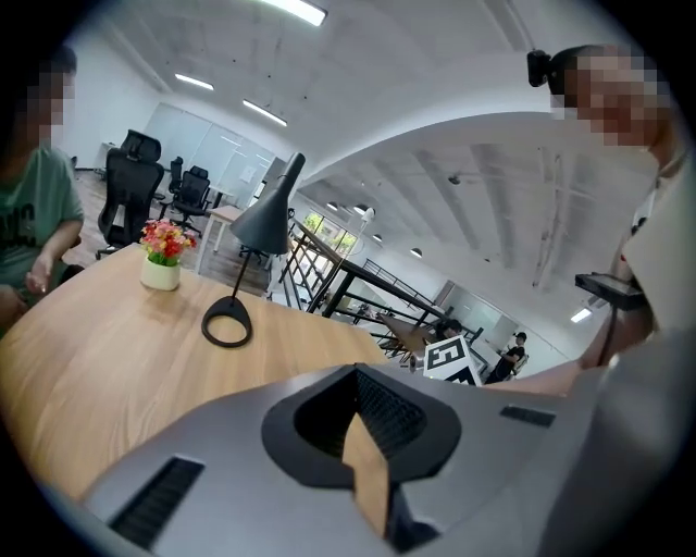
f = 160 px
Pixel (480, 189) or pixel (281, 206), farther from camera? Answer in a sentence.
From the camera's viewpoint, the farther of pixel (480, 189) and pixel (281, 206) is pixel (480, 189).
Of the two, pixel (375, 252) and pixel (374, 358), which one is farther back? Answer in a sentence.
Out of pixel (375, 252) and pixel (374, 358), the one further from the camera is pixel (375, 252).
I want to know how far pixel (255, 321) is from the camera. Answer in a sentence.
Seen from the camera, pixel (255, 321) lies at a depth of 49.1 cm.
